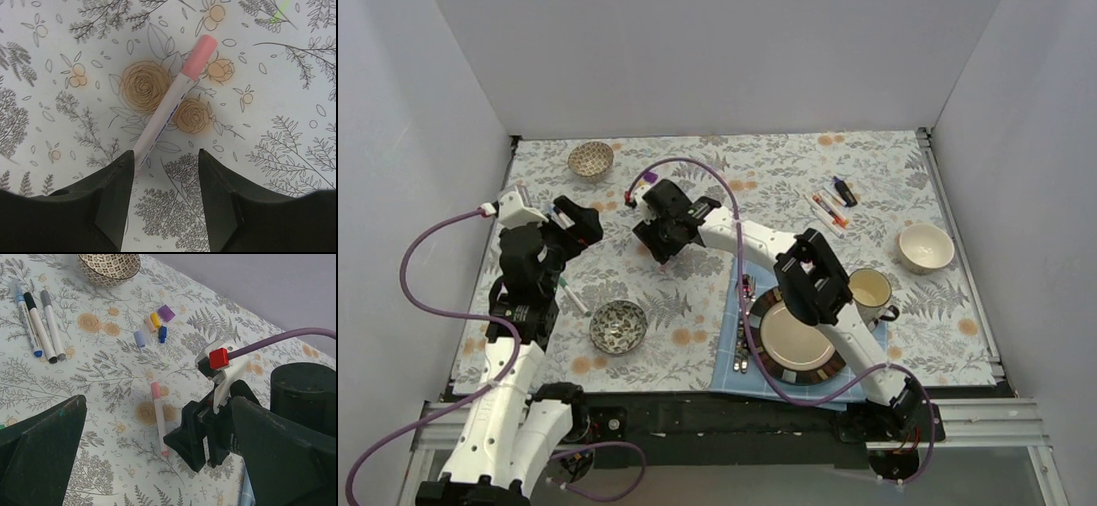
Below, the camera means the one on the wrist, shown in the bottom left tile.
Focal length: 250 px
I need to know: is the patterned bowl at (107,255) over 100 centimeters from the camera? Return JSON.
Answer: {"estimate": false}
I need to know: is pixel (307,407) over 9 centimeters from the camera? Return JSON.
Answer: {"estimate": true}
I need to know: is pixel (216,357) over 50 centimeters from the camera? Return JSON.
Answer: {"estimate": false}
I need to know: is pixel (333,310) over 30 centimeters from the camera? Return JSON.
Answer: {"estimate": true}
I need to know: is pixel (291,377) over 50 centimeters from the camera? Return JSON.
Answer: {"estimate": false}
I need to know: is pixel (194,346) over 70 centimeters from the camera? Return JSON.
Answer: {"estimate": false}
